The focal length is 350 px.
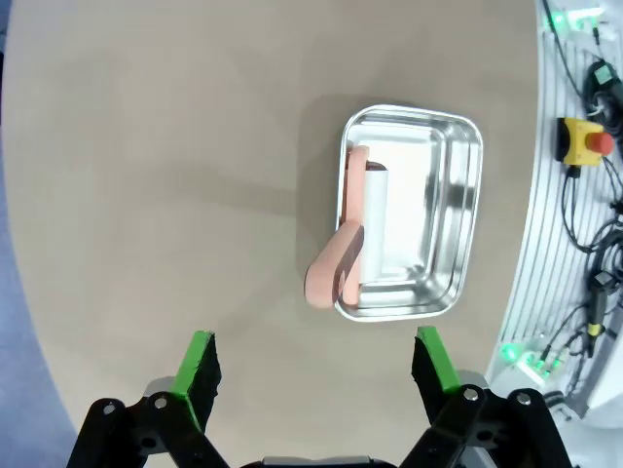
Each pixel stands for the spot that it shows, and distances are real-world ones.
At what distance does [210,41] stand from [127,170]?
0.461ft

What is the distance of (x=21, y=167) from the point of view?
276 millimetres

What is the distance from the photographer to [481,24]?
294 mm

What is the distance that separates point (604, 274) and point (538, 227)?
236 millimetres

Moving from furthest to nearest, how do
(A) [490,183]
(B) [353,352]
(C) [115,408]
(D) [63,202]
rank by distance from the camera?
(B) [353,352] > (A) [490,183] > (D) [63,202] > (C) [115,408]

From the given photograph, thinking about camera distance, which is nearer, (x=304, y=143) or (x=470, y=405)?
(x=470, y=405)

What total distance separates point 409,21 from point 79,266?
41.3 cm

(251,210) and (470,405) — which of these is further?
(251,210)

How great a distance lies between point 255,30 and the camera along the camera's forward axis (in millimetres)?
276

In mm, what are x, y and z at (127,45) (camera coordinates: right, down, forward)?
(-169, -179, 262)

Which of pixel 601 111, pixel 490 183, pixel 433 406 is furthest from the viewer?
pixel 601 111

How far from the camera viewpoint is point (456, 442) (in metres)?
0.07

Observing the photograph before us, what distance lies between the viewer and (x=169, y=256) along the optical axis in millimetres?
327

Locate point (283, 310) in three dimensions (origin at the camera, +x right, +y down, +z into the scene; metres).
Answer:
(-0.027, 0.073, 0.359)

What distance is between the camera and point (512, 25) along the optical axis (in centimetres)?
29.6

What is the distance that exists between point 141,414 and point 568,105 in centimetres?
70.9

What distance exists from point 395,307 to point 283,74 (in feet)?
0.78

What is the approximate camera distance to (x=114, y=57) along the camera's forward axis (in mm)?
263

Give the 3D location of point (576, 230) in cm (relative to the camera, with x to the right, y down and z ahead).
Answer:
(52.5, -1.8, 56.0)

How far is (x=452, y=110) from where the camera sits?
319mm

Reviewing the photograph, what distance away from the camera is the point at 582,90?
477 mm

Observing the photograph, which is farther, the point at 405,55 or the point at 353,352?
the point at 353,352

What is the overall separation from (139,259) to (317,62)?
0.25m
